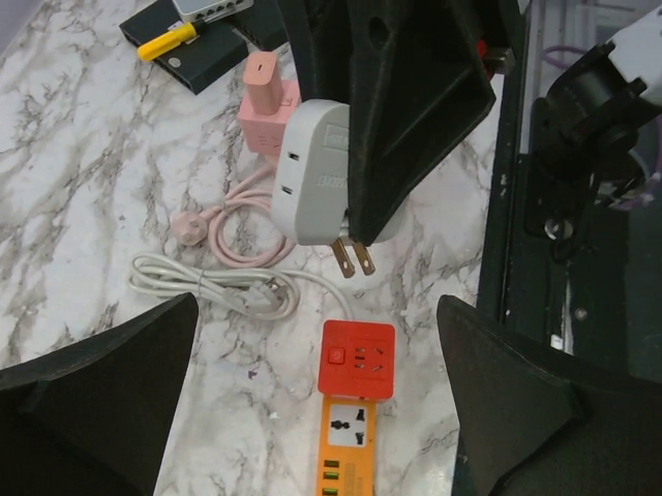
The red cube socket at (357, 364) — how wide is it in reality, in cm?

5.7

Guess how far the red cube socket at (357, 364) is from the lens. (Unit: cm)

32.2

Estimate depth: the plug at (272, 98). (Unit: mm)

403

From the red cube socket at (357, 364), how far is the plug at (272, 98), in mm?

268

